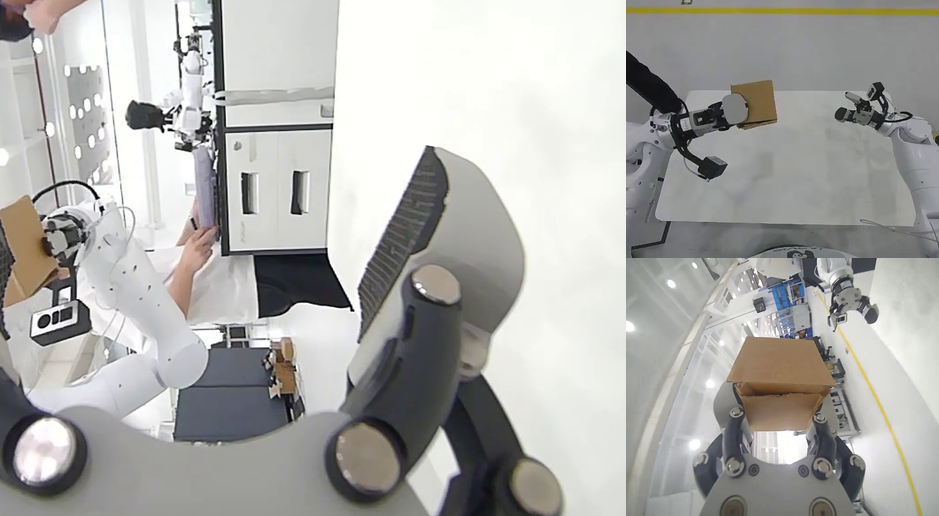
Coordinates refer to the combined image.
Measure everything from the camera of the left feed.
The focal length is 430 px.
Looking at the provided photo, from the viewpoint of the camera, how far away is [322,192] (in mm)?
1132

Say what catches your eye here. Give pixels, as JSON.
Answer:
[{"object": "carton", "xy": [25, 241]}]

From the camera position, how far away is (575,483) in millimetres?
315

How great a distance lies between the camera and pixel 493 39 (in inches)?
13.26

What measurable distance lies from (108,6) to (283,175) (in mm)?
6902

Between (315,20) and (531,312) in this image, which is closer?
(531,312)

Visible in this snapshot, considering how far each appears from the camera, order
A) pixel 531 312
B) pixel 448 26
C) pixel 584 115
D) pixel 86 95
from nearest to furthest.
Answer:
pixel 584 115 → pixel 531 312 → pixel 448 26 → pixel 86 95

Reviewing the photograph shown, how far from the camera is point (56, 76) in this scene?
614.4cm

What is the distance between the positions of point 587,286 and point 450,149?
0.587 ft

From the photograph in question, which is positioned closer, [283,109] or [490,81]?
[490,81]

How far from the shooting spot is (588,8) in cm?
24.8

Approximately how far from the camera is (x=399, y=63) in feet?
1.656

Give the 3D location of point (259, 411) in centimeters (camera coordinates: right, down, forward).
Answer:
(-73.9, 196.3, 586.3)

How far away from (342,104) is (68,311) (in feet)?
1.735

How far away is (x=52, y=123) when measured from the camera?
6.490 m

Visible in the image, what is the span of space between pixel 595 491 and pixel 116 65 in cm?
764.9

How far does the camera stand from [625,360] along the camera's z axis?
0.884 feet

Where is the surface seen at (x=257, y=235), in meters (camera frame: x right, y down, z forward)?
(-0.161, -0.052, 1.177)
